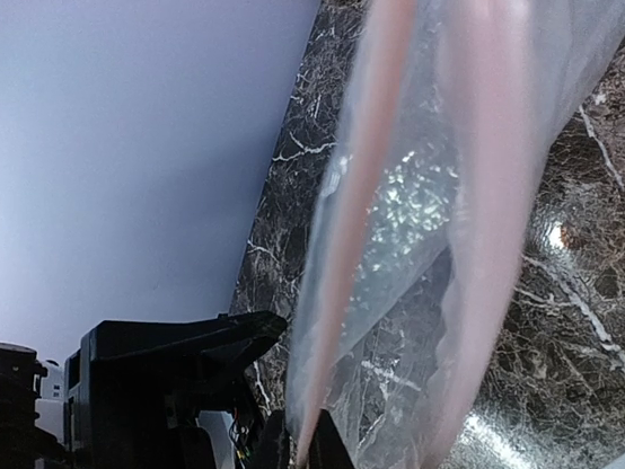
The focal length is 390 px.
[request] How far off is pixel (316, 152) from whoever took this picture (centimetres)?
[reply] about 53.9 cm
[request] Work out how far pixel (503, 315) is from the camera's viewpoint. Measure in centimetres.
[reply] about 23.6 cm
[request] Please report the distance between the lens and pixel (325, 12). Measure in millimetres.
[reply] about 600 mm
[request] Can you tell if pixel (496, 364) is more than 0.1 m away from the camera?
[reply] yes
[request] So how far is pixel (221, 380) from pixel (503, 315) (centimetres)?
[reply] about 18.4 cm
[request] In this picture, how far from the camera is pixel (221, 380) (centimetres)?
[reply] about 16.8 cm
